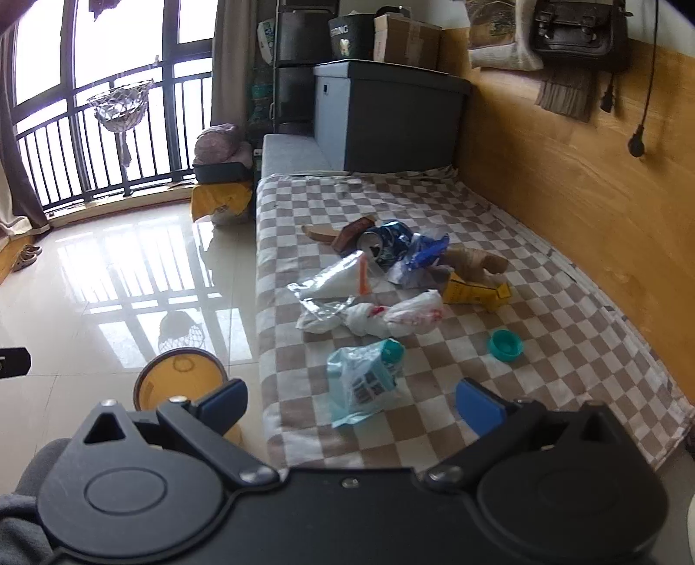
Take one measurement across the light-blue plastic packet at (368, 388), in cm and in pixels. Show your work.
Physical span ≈ 7.3 cm
Opposite edges: (360, 346), (373, 412)
Span in pixels = √((373 − 360)² + (412 − 346)²) = 67 px
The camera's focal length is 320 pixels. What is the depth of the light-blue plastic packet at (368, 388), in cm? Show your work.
Distance from the camera = focal length × physical span ÷ span in pixels = 320 × 7.3 ÷ 67 = 34.9 cm
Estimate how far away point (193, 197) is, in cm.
156.3
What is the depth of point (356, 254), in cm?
47.5
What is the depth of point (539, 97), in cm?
51.1
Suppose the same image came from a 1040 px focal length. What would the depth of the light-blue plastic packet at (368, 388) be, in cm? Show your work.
Distance from the camera = focal length × physical span ÷ span in pixels = 1040 × 7.3 ÷ 67 = 113.3 cm
